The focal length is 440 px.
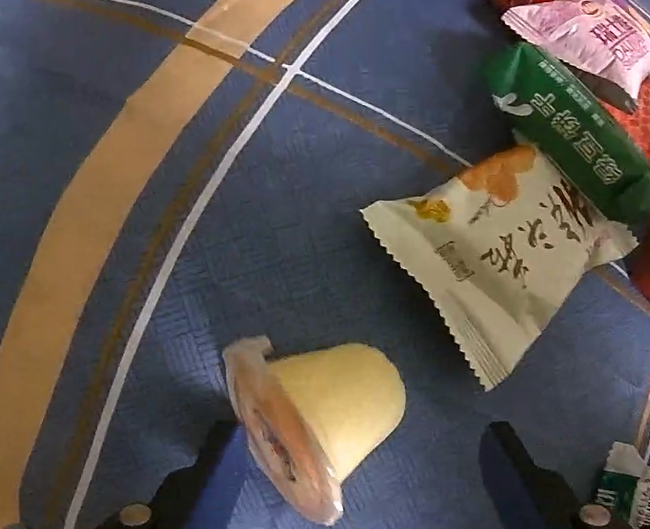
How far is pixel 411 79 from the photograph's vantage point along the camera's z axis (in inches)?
6.13

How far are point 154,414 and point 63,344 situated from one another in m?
0.04

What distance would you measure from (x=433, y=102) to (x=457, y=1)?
2.74 inches

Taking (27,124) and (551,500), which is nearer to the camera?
(551,500)

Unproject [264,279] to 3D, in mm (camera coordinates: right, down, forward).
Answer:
(-18, 4, 129)

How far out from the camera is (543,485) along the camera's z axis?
0.251 feet

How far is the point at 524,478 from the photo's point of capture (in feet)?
0.26

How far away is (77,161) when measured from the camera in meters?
0.13

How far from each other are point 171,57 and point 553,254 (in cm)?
15.1

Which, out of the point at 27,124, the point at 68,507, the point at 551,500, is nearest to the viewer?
the point at 551,500

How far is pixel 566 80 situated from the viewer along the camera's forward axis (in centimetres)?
11.9

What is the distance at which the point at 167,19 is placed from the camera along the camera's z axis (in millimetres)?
147

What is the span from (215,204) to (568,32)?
15.2cm

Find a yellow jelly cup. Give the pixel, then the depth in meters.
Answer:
[323,422], 0.096 meters

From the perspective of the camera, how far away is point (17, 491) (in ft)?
0.33

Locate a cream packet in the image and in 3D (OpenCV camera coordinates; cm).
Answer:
(495, 254), at (5.1, -0.4, 12.6)

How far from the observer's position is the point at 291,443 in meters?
0.09

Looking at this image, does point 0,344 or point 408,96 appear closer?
point 0,344

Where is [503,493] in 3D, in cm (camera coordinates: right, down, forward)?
(4.2, 5.4, 8.8)
